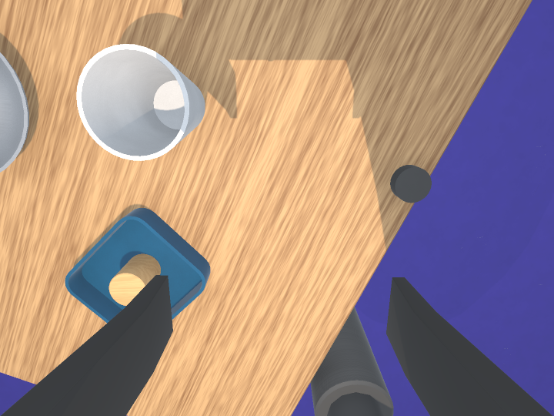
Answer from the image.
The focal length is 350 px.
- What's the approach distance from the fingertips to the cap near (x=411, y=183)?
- about 22.6 centimeters
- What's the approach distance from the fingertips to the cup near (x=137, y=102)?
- about 20.2 centimeters
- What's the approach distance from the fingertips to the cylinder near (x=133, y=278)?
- about 18.8 centimeters
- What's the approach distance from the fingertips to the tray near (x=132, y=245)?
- about 23.2 centimeters
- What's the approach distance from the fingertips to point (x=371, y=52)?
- about 24.1 centimeters
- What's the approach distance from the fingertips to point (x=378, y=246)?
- about 23.9 centimeters
